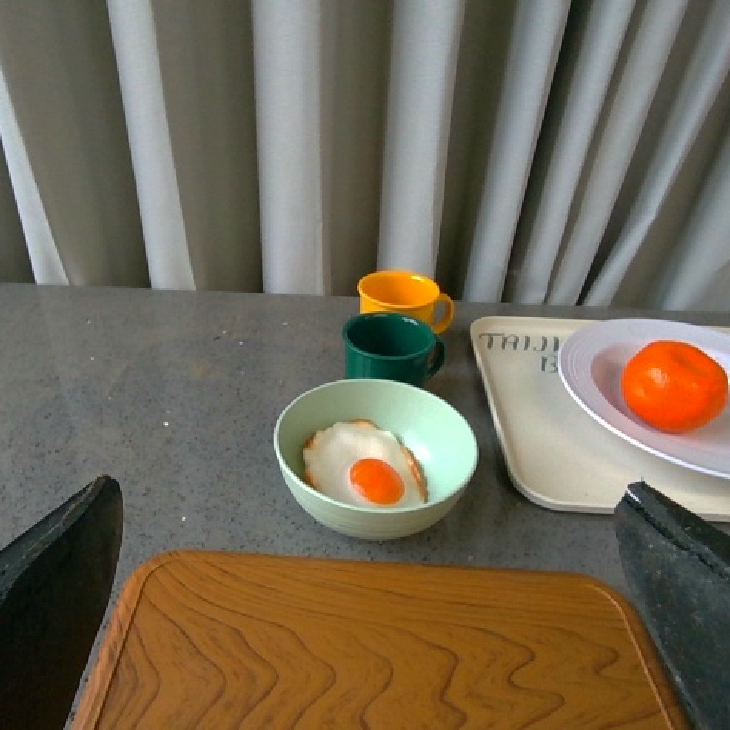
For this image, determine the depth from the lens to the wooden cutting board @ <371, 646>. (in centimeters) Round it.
Estimated at 32cm.

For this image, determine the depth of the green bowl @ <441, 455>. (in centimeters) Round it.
Estimated at 43cm.

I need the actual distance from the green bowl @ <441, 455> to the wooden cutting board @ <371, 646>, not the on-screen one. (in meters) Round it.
That's roughly 0.15m.

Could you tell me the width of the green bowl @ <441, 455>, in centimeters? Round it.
The green bowl @ <441, 455>: about 12cm.

